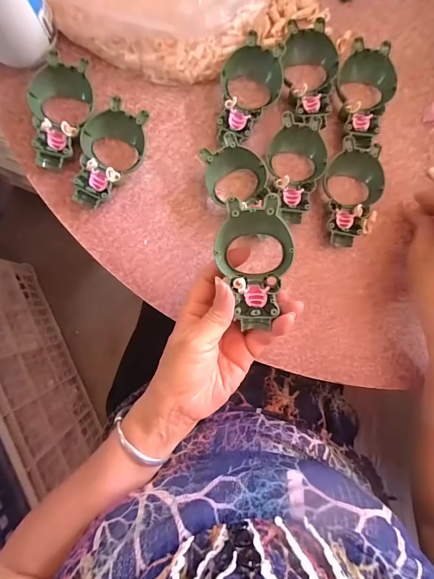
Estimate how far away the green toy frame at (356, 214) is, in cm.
31.0
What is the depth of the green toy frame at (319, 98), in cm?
31.1
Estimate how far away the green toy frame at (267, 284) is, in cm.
24.0
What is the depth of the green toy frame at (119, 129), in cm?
29.9
